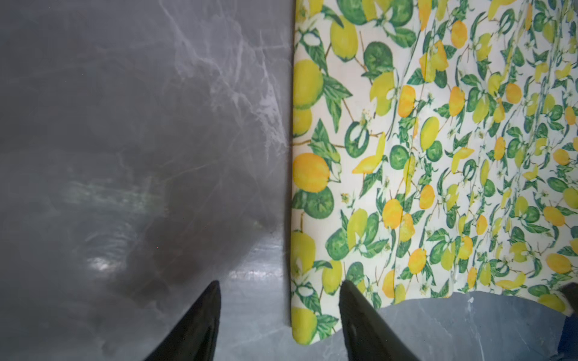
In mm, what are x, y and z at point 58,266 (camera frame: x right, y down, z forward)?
(-91, 34, 82)

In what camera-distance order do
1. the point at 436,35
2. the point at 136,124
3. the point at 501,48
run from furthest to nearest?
1. the point at 501,48
2. the point at 436,35
3. the point at 136,124

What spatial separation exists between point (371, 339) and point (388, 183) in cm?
9.9

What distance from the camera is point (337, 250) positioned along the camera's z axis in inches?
4.94

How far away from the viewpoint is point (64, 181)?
80mm

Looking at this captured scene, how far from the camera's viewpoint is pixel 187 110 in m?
0.095

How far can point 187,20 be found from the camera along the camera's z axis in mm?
91

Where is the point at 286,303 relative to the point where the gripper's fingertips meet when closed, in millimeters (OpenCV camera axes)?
(4, 25, 36)

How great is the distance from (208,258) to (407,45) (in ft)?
0.571

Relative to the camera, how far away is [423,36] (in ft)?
0.460

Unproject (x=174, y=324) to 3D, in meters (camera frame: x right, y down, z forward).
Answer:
(-0.055, 0.070, 0.103)

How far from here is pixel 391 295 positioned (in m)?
0.157

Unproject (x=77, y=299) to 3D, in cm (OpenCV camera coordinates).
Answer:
(-8.7, 4.9, 8.6)

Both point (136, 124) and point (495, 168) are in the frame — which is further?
point (495, 168)

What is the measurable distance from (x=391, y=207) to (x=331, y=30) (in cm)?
11.4

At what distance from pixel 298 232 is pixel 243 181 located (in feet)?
0.142

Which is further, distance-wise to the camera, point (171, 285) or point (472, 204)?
point (472, 204)

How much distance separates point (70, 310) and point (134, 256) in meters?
0.029

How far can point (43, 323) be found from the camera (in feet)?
0.269

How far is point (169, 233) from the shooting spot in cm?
9.8

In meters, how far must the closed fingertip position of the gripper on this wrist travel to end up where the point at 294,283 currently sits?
0.032

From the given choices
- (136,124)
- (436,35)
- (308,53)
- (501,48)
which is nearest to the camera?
(136,124)

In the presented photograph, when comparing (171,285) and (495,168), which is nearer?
(171,285)

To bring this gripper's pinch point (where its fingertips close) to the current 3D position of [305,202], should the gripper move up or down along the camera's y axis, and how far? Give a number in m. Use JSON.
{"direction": "up", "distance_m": 0.037}

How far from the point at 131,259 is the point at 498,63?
31.3cm

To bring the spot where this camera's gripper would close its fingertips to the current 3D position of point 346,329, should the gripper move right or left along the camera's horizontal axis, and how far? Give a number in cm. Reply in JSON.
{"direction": "right", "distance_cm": 2.9}

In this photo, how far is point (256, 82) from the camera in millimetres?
107
